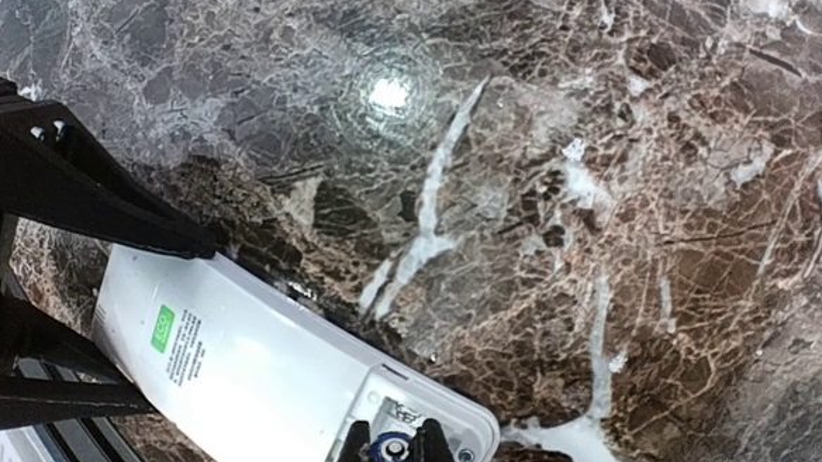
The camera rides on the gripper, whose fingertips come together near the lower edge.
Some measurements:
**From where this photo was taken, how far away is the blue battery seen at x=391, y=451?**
~83 mm

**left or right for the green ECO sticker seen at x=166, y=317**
Left

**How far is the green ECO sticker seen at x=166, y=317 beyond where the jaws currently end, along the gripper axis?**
~42 mm

